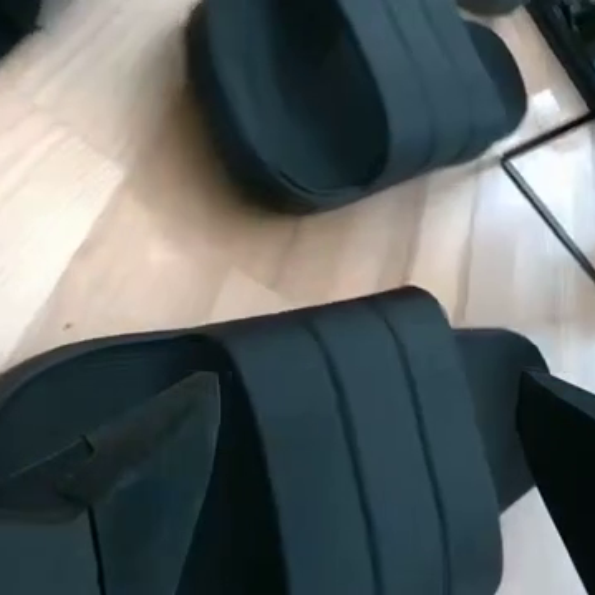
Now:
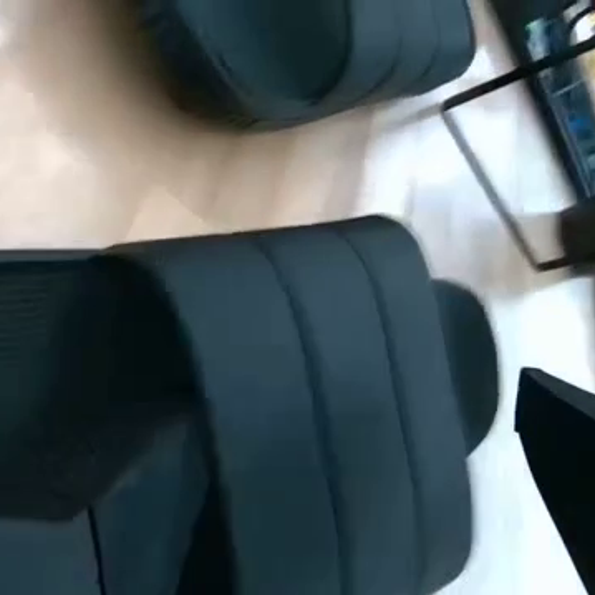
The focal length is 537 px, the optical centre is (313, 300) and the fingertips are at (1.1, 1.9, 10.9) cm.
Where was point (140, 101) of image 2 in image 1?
[219, 205]
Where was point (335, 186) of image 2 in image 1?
[391, 250]
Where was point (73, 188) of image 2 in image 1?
[173, 278]
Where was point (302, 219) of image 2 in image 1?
[353, 289]
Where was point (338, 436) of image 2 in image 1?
[370, 477]
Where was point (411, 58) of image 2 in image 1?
[447, 141]
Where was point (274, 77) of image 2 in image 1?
[326, 173]
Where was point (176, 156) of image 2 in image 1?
[250, 243]
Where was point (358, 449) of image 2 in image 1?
[390, 481]
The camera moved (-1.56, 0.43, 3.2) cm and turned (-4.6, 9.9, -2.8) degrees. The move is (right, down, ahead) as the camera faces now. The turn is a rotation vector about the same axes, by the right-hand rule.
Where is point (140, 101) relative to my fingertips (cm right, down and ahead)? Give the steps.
In image 1: (219, 205)
Lens distortion: small
With the camera's turn undone = (219, 205) rotated by (4.6, -9.9, 2.8) degrees = (123, 147)
Parallax in y = 147 - 101 = 46 px
Pixels from centre = 147 - 300 = -153 px
Depth = (focal length * move down - pixels from centre * move ahead) / parallax = (537 * 0.43 - (-153) * 3.2) / 46 = (230.91 - (-489.6)) / 46 = 720.51 / 46 = 15.7 cm
Right of the camera = (x - centre x) * depth / focal length = (140 - 313) * 15.7 / 537 = -5.1 cm
Down from the camera = (y - centre y) * depth / focal length = (101 - 300) * 15.7 / 537 = -5.8 cm
From the fingertips = (right, down, depth) - fingertips = (-5.1, -5.8, 15.7) - (1.1, 1.9, 10.9) = (-6.2, -7.7, 4.8) cm
Would the fingertips close on that exact spot? no
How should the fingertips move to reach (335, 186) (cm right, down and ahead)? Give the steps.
In image 1: (391, 250)
Lens distortion: small
With the camera's turn undone = (391, 250) rotated by (4.6, -9.9, 2.8) degrees = (301, 208)
Parallax in x = 301 - 335 = -34 px
Pixels from centre = 301 - 313 = -12 px
Depth = (focal length * move right - pixels from centre * move ahead) / parallax = (537 * (-1.56) - (-12) * 3.2) / (-34) = (-837.72 - (-38.4)) / (-34) = -799.32 / (-34) = 23.5 cm
Right of the camera = (x - centre x) * depth / focal length = (335 - 313) * 23.5 / 537 = 1.0 cm
Down from the camera = (y - centre y) * depth / focal length = (186 - 300) * 23.5 / 537 = -5.0 cm
From the fingertips = (right, down, depth) - fingertips = (1.0, -5.0, 23.5) - (1.1, 1.9, 10.9) = (-0.1, -6.9, 12.6) cm
Would the fingertips close on that exact spot? no
